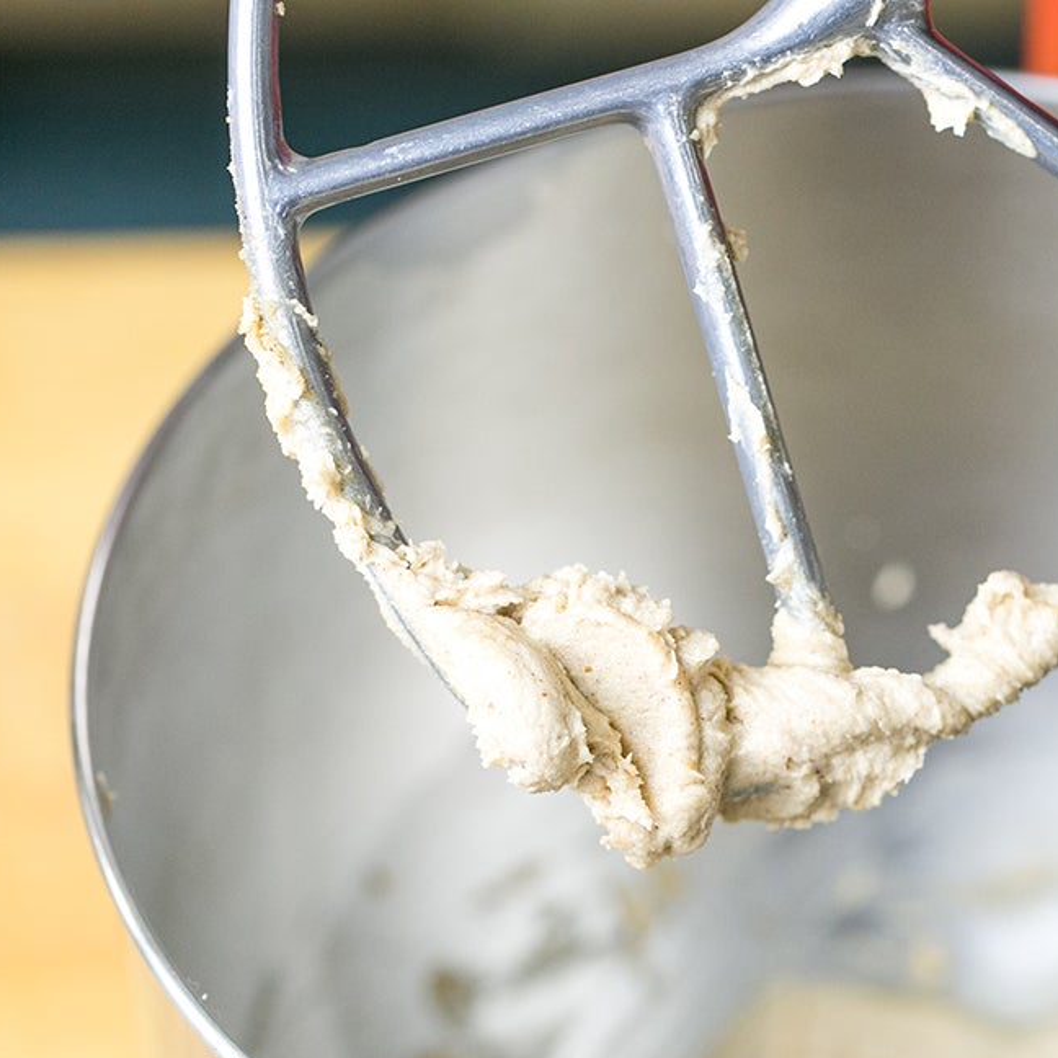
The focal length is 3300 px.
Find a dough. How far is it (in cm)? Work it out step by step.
Pixel: (663, 675)
Endpoints: (340, 551), (957, 733)
Size in the image = √((957 − 340)² + (733 − 551)²) = 643 px
True size ≈ 7.2 cm
Distance = focal length × true size / size in the image = 3300 × 7.2 / 643 = 37.0 cm
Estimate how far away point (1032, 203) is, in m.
0.484
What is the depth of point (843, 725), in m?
0.377
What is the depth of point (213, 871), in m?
0.445
